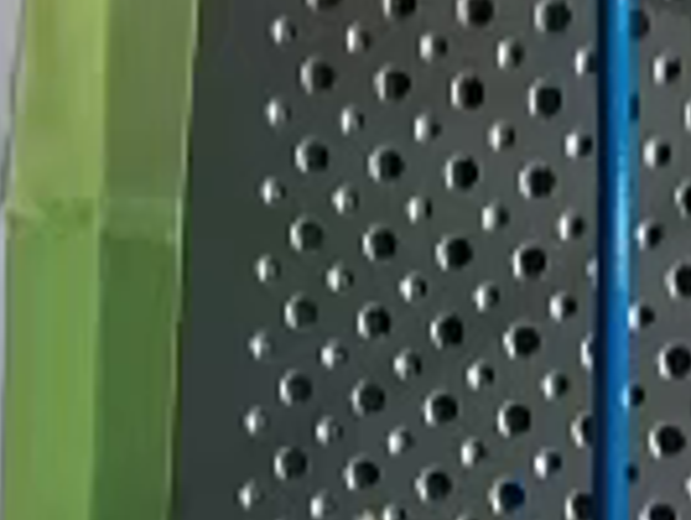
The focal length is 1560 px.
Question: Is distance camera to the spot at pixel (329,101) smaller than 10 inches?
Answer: nope

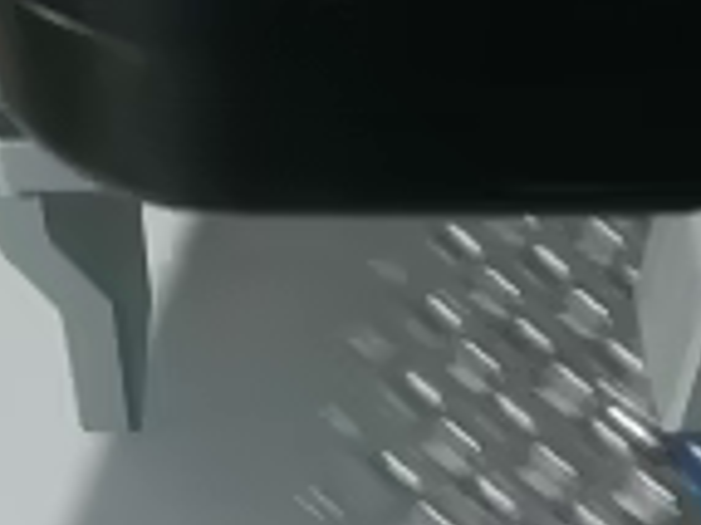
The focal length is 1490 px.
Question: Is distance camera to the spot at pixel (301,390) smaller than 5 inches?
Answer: nope

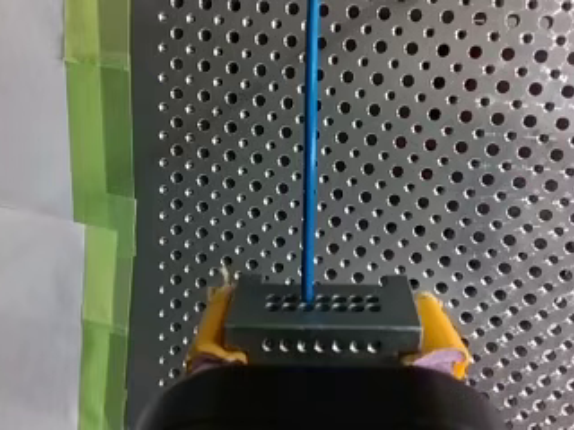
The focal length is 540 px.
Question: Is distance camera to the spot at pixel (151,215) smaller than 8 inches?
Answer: nope

